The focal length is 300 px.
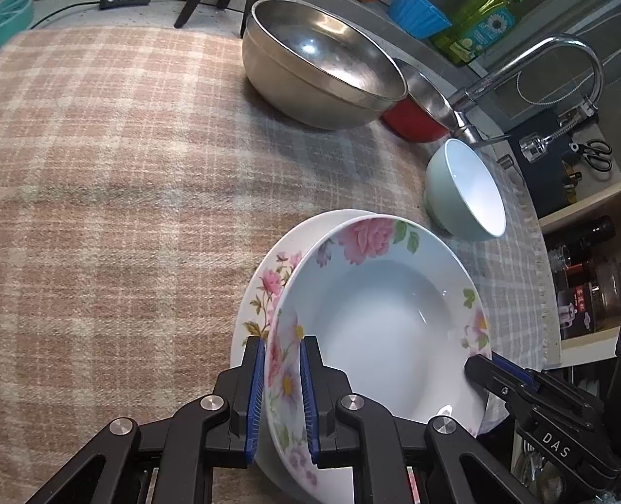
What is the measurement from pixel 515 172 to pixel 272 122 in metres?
0.620

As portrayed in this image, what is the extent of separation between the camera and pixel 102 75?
0.162 m

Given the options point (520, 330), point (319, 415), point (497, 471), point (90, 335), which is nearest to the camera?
point (497, 471)

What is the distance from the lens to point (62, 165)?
0.132m

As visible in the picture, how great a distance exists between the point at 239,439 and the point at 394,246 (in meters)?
0.149

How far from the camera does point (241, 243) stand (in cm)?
18.2

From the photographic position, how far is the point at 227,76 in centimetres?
22.1

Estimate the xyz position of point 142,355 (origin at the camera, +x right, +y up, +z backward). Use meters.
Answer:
(-0.087, -0.054, -0.132)

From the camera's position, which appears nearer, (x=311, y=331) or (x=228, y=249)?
(x=311, y=331)

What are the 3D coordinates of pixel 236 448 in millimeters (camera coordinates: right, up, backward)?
(-17, -49, -61)

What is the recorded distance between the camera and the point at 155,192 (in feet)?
0.530

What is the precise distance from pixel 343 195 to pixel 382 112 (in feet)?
0.247

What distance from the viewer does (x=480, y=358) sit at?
178mm

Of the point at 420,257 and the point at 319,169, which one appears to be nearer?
the point at 420,257

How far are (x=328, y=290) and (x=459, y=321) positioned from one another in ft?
0.379

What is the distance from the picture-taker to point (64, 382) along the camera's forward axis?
0.104m

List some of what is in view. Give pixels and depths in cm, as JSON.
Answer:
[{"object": "floral deep plate", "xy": [378, 333], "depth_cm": 18.2}]

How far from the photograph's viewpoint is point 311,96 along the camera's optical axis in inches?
7.24
